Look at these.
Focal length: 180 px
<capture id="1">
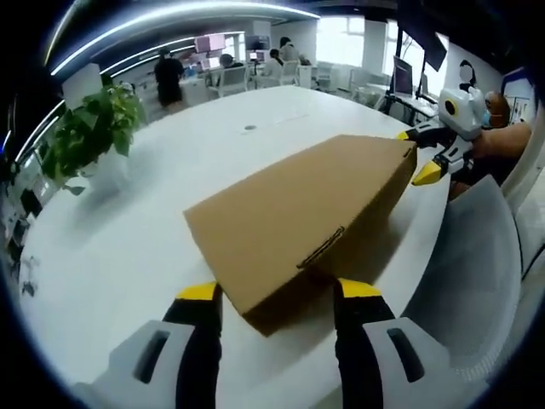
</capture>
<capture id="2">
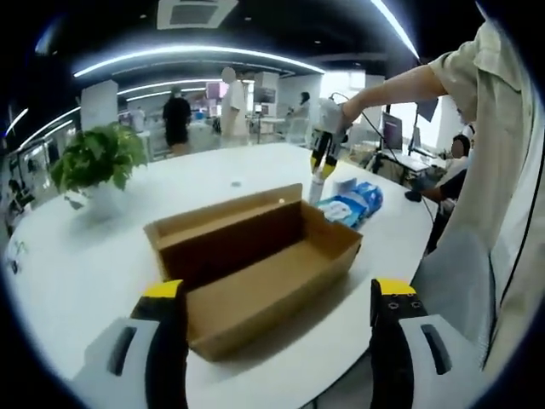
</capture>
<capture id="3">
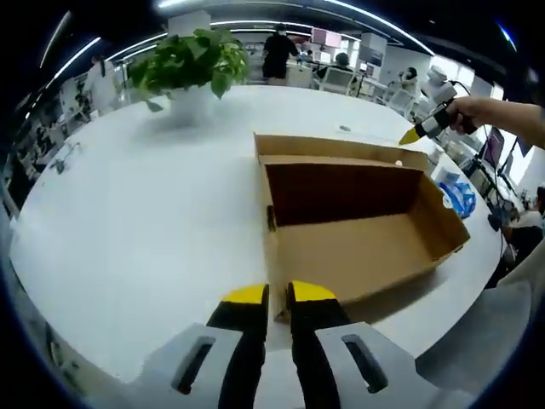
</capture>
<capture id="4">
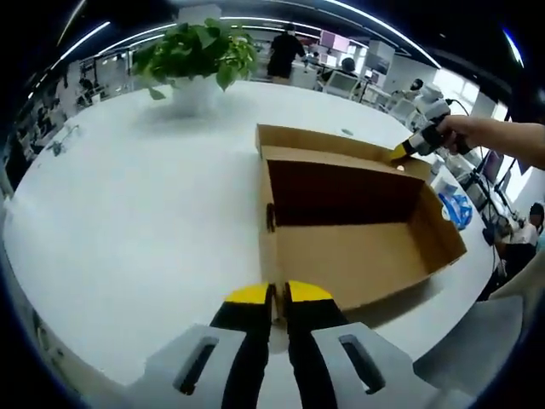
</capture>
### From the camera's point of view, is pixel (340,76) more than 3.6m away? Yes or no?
No

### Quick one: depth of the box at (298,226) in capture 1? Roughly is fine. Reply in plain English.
Depth: 0.12m.

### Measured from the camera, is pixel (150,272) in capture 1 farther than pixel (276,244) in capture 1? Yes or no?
Yes

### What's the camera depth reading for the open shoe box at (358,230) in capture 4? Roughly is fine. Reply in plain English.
It's roughly 0.24m from the lens.

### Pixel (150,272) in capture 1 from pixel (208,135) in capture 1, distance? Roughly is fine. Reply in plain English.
It comes to 0.47m.

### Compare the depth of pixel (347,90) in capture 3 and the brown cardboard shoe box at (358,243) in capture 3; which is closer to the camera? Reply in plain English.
The brown cardboard shoe box at (358,243) in capture 3 is closer.

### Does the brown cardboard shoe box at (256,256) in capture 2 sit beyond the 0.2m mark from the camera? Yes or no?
Yes

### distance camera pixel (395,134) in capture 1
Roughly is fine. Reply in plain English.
Roughly 0.57m.

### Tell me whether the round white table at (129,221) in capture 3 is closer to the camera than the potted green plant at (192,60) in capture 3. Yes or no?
Yes

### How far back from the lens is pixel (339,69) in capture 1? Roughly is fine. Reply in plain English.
I'd say 3.67m.

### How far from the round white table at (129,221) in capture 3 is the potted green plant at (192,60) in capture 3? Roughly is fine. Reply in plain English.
My estimate is 0.37m.

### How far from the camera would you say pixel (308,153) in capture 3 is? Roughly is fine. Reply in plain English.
0.36m.

